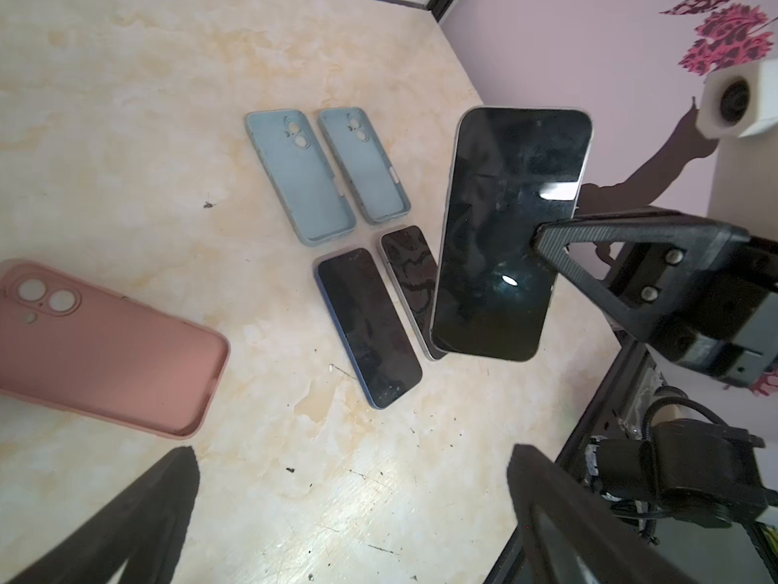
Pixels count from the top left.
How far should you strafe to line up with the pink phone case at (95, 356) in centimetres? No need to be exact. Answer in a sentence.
That's 18 centimeters left.
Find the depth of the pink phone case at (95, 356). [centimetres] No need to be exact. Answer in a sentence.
It's 23 centimeters away.
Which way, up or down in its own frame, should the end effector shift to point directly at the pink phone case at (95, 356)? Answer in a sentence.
Shift down.
